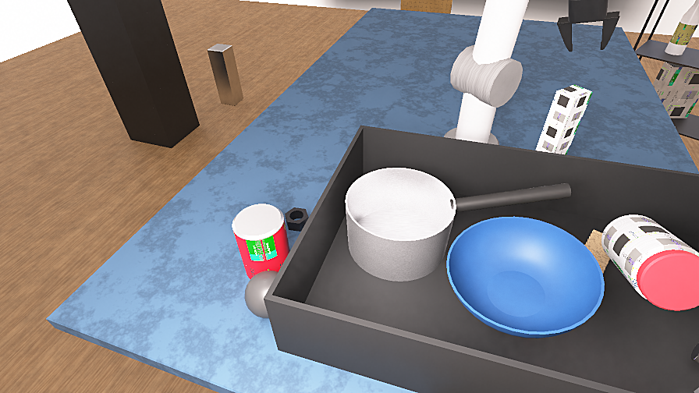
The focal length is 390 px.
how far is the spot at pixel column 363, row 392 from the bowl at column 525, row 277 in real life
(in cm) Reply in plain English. Roughly 25.9 cm in a straight line.
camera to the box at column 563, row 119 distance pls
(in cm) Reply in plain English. The camera is 65.4 cm from the box at column 563, row 119.
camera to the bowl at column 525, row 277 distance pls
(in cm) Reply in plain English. Approximately 51.5 cm.
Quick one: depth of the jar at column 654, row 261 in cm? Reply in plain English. Estimated at 44.4 cm.
